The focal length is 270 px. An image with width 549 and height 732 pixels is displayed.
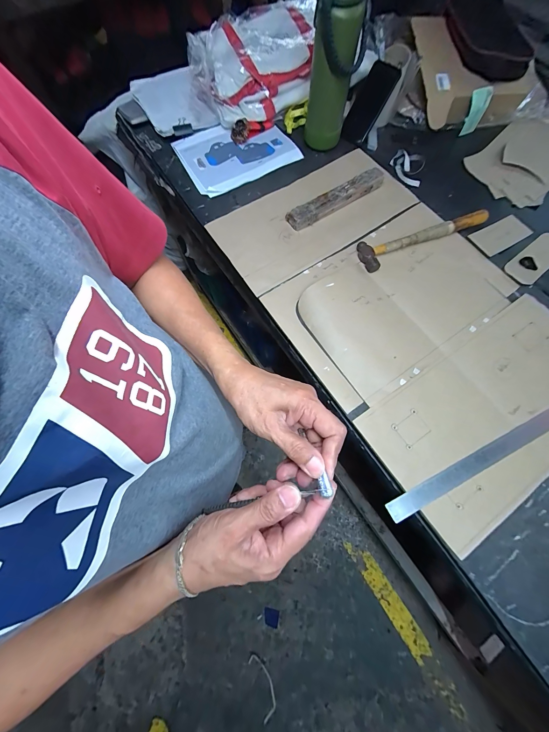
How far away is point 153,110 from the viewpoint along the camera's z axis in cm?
76.9

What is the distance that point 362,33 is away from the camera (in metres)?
0.571

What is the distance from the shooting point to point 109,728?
1.027 meters

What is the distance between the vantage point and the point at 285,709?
1.052 metres

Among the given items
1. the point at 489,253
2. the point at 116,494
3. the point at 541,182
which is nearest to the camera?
the point at 116,494

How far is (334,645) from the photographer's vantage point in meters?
1.106

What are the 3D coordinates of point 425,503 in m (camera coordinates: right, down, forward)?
(0.253, 0.229, 0.447)

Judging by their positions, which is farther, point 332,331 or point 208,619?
point 208,619

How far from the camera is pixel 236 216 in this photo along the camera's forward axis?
645 mm

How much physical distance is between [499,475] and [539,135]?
93.2 centimetres

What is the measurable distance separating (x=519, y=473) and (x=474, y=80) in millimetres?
976

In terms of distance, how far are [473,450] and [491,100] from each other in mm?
895

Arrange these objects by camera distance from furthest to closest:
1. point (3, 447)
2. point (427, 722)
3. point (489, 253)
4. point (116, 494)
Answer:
point (427, 722), point (489, 253), point (116, 494), point (3, 447)

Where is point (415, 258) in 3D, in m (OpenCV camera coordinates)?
(0.317, -0.242, 0.604)

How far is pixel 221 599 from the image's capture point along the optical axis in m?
1.193

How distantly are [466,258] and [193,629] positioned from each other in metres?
1.622

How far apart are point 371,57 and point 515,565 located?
119.9cm

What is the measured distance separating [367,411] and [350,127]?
36.44 inches

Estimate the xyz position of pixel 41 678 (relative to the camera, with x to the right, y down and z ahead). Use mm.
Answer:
(-180, 241, 207)

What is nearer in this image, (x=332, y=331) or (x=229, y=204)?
(x=332, y=331)

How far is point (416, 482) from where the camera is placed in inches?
17.96

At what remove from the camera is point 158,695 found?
105.4 cm
